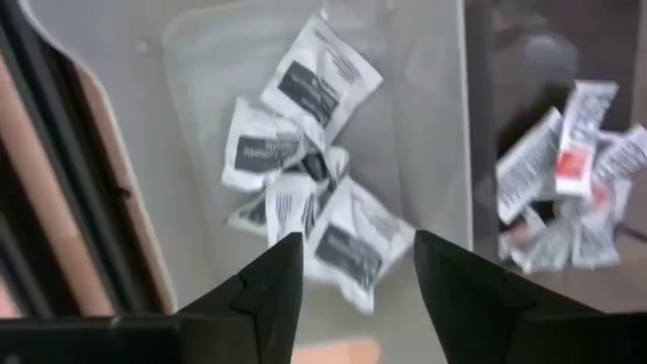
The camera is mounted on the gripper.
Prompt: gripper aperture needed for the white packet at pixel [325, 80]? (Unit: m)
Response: 0.048 m

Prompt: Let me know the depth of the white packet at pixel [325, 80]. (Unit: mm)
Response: 183 mm

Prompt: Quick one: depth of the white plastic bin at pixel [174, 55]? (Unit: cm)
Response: 17.6 cm

